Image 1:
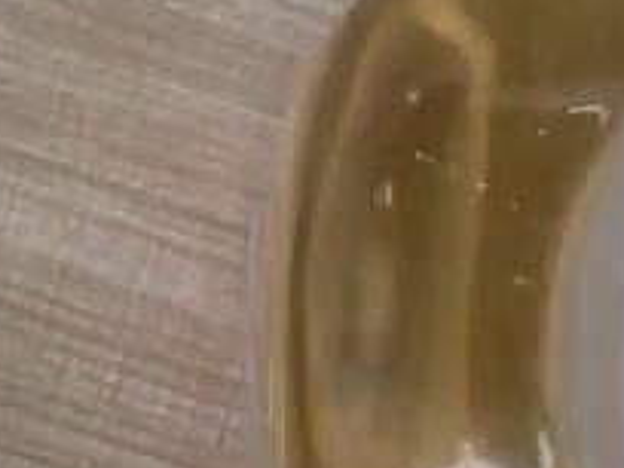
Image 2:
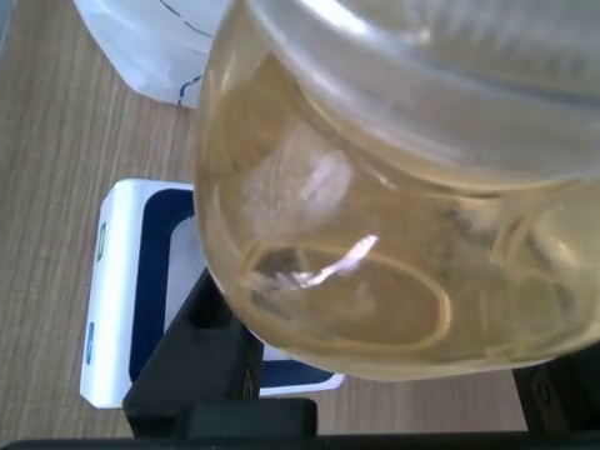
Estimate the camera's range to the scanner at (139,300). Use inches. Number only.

6.7

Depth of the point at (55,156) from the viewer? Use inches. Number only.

8.5

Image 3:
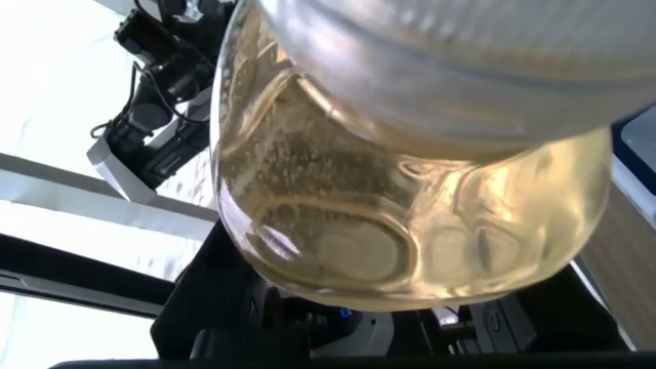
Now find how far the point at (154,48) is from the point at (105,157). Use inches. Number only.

7.7

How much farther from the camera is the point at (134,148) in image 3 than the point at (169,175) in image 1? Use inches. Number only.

12.1

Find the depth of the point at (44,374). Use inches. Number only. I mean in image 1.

8.0

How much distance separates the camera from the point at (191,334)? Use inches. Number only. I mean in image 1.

8.1

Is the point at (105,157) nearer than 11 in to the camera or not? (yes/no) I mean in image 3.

no

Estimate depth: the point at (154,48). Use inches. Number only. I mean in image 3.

16.4

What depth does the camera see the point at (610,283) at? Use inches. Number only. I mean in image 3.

12.5

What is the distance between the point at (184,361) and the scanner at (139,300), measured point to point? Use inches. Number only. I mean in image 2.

4.0

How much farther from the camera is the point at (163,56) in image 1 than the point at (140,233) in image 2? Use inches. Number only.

1.1

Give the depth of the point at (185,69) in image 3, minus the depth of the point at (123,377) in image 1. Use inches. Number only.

9.3

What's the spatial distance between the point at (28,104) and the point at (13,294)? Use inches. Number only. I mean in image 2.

3.7

